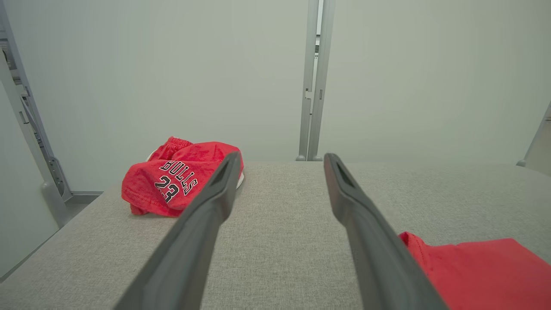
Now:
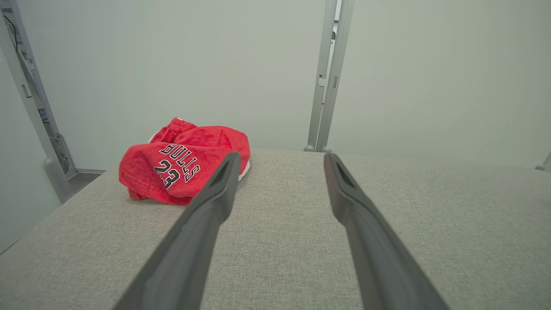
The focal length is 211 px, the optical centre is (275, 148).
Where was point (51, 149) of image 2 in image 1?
[48, 172]
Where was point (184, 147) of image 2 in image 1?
[182, 163]
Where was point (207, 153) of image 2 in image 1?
[203, 167]
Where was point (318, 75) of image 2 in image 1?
[305, 89]
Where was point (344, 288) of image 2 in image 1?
[333, 281]
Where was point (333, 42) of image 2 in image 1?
[316, 56]
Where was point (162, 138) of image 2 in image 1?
[160, 156]
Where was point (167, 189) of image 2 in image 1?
[167, 203]
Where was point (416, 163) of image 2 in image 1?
[398, 166]
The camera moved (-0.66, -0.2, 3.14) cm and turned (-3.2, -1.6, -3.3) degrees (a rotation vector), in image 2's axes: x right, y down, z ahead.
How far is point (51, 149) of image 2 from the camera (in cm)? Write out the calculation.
Same point in image 1: (48, 172)
Lens distortion: too large to triangulate
Depth by eye ≈ 61.6 cm
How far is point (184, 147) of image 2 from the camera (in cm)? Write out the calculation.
Same point in image 1: (182, 163)
Lens distortion: small
Without the rotation = (182, 163) rotated by (3.2, 1.6, 3.3) degrees = (189, 146)
Shift in x = 189 − 184 = 5 px, too small to triangulate
Depth by eye ≈ 30.0 cm
